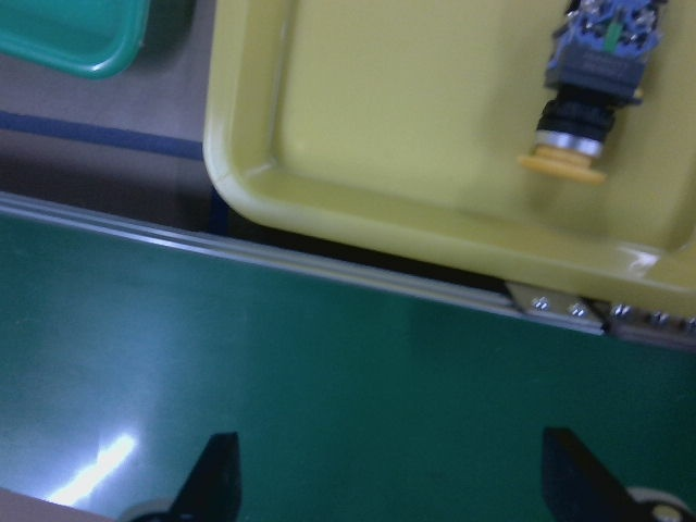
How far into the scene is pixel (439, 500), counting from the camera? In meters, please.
Close to 0.224 m.
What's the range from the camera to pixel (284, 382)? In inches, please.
8.7 in or so.
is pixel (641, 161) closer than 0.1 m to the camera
no
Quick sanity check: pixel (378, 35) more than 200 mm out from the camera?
yes
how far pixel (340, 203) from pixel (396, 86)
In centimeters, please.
Roughly 6.4 cm in a straight line.
